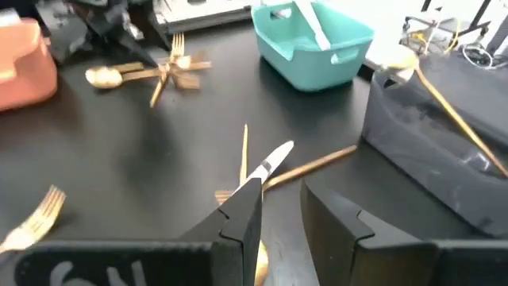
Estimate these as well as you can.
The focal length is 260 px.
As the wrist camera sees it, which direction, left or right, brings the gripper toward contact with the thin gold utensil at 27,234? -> left
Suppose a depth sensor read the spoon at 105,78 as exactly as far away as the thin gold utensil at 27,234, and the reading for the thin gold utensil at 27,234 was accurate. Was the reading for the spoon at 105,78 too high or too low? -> too low
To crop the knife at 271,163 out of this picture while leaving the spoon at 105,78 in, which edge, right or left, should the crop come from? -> right
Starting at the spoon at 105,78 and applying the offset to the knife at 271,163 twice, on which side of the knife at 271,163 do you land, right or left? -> right
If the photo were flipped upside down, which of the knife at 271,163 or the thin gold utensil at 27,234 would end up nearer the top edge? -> the thin gold utensil
